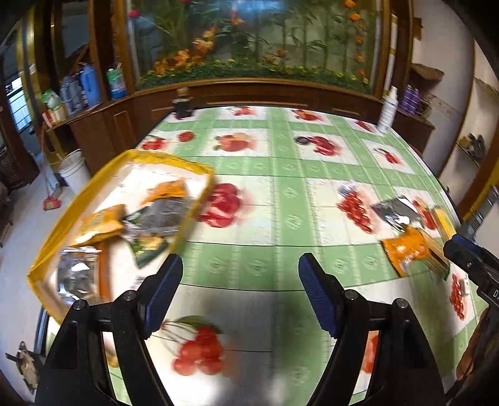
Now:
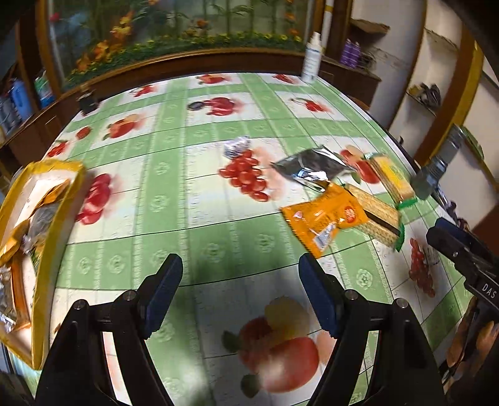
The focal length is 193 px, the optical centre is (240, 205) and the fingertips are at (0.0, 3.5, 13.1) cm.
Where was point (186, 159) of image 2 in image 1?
[309, 189]
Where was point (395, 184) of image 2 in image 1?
[446, 231]
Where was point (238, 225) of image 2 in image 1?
[354, 248]
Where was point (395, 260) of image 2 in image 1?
[442, 288]
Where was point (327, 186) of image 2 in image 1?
[405, 228]
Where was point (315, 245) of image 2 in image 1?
[401, 268]
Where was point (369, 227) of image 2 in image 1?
[430, 260]
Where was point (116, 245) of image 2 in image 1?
[255, 251]
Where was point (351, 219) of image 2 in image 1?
[422, 253]
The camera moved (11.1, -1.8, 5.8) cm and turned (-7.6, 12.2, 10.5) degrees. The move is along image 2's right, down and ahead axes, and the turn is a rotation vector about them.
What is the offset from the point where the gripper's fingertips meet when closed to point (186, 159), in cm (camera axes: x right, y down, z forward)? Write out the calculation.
Same point in image 1: (309, 189)
Lens distortion: too large to triangulate
Depth ~ 24.9 cm
Right of the camera ~ -7.3 cm
Down from the camera ~ -6.1 cm
From the fingertips = (right, down, depth) - fingertips = (-7.3, -6.1, 24.9) - (0.0, 3.5, 13.1) = (-7.3, -9.6, 11.8) cm
Between the fingers? no
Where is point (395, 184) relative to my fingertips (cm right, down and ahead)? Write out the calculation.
Same point in image 1: (446, 231)
Lens distortion: too large to triangulate
Depth ~ 21.5 cm
Right of the camera ~ 23.0 cm
Down from the camera ~ -3.0 cm
From the fingertips = (right, down, depth) - fingertips = (23.0, -3.0, 21.5) - (0.0, 3.5, 13.1) = (23.0, -6.5, 8.4) cm
Between the fingers? no
